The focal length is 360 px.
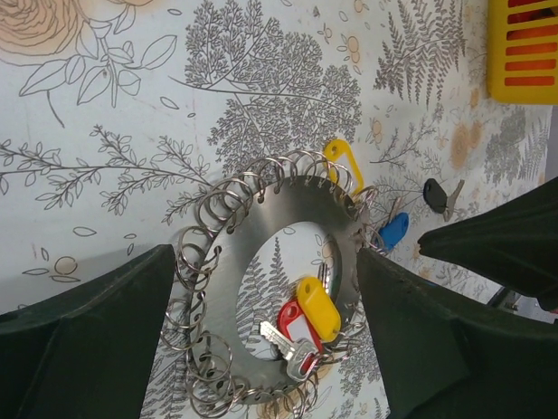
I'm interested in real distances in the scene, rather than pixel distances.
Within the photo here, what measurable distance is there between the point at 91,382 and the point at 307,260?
0.521 ft

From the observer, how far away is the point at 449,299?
9.1 cm

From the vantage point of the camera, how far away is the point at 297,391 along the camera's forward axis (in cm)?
23.7

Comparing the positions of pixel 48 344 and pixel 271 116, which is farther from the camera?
pixel 271 116

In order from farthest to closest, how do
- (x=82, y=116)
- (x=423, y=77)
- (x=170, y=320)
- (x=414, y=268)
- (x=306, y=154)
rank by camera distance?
(x=414, y=268), (x=423, y=77), (x=306, y=154), (x=170, y=320), (x=82, y=116)

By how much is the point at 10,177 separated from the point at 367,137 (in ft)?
0.682

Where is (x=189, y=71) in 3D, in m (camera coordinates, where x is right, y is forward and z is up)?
(-0.039, 0.153, 0.060)

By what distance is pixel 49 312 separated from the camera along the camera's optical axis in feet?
0.249

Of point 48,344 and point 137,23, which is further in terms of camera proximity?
point 137,23

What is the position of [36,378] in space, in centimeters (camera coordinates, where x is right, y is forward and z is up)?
(-4.3, 6.0, -3.0)

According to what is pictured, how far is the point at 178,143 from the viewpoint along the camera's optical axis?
0.507ft

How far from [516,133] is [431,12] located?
0.286 m

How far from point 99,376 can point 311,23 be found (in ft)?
0.642

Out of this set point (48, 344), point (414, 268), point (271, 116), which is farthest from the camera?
point (414, 268)

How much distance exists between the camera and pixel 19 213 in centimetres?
11.8

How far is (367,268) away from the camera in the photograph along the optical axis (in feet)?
0.435

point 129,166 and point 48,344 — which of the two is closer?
point 48,344

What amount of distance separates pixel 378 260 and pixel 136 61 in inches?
4.69

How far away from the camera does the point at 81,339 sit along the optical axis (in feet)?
0.245

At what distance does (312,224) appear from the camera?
224 mm

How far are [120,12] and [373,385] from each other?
322 mm

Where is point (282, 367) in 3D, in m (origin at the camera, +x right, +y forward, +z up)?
(0.002, 0.216, -0.097)

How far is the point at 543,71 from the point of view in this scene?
0.336 metres
